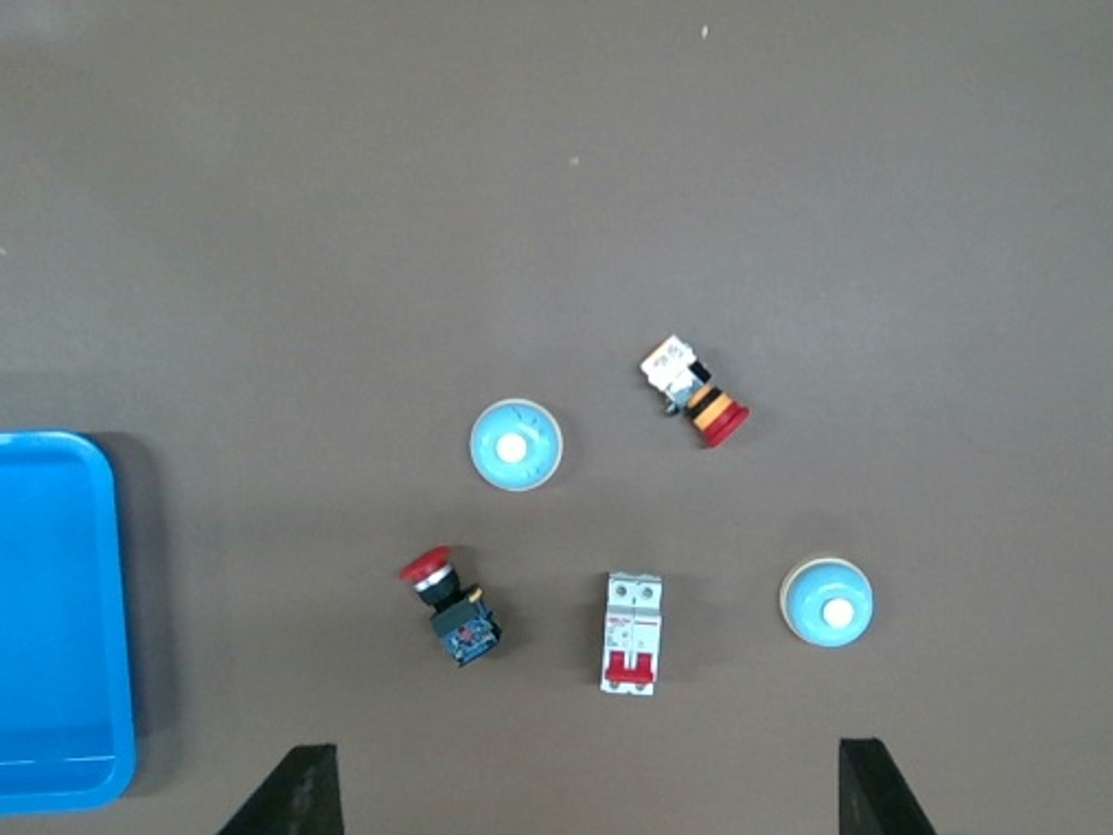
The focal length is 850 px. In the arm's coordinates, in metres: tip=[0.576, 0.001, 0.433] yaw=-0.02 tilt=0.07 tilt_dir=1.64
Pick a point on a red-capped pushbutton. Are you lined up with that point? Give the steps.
Red-capped pushbutton: at (417, 570)
Going straight down, the gripper lands at: (627, 502)
Error right in the picture ≈ -0.142 m
Error up in the picture ≈ -0.041 m
Picture right, in the arm's axes = (cos(yaw), sin(yaw)) = (cos(-0.02), sin(-0.02)) = (1.000, -0.020)
Picture up, in the arm's axes = (-sin(yaw), cos(yaw)) = (0.020, 1.000)
Move = error right · picture right + error up · picture up = -0.142 · (1.000, -0.020) + (-0.041) · (0.020, 1.000) = (-0.143, -0.038) m
Target = tip + move = (0.576, 0.001) + (-0.143, -0.038) = (0.433, -0.037) m
Distance to move = √((-0.143)² + (-0.038)²) = 0.148 m
Lined up (within 0.02 m)? 0.148 ≥ 0.02, so no
